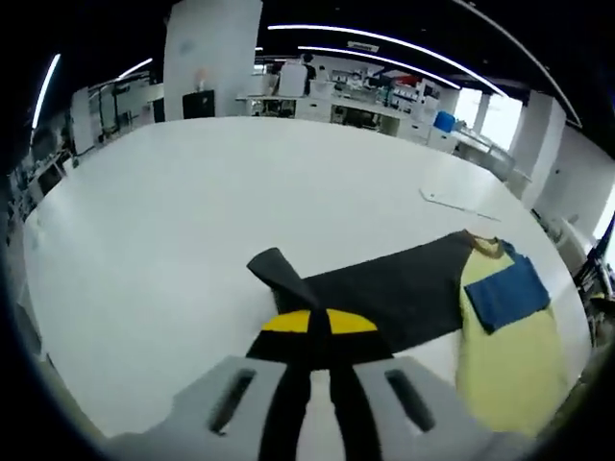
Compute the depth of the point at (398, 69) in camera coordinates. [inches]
The camera sees the point at (398, 69) at a depth of 182.2 inches.
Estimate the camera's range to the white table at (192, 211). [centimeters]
In camera coordinates, the white table at (192, 211) has a depth of 30.2 centimeters.
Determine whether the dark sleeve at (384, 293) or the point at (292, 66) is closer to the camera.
The nearer to the camera, of the dark sleeve at (384, 293) and the point at (292, 66), is the dark sleeve at (384, 293).
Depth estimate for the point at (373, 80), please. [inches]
The camera is separated from the point at (373, 80) by 186.0 inches.
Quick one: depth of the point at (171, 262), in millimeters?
The depth of the point at (171, 262) is 219 millimeters.
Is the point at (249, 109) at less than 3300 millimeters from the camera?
Yes.
